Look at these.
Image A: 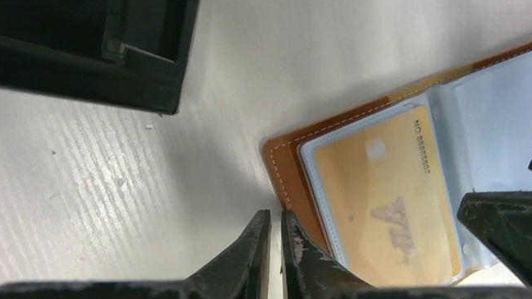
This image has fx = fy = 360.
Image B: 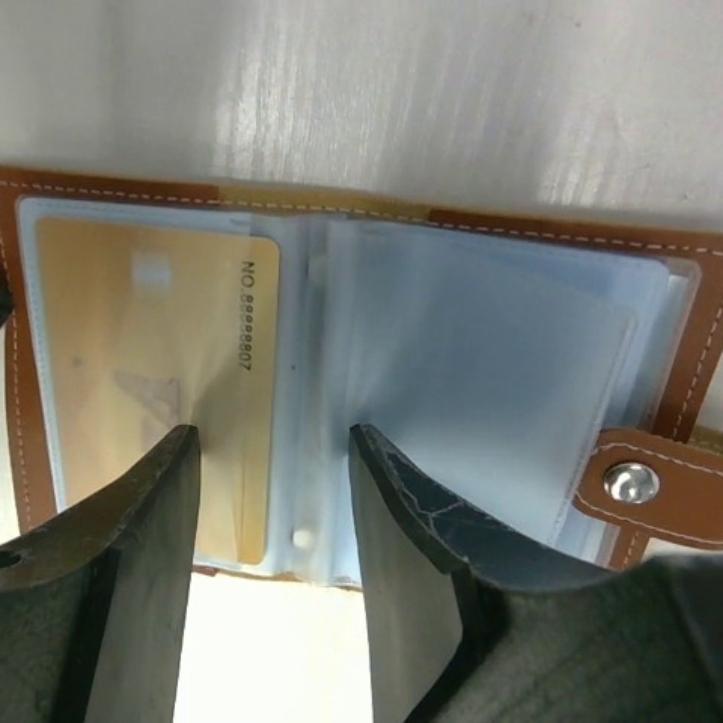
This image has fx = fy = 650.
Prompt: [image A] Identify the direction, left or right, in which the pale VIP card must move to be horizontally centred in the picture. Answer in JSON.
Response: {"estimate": "left"}

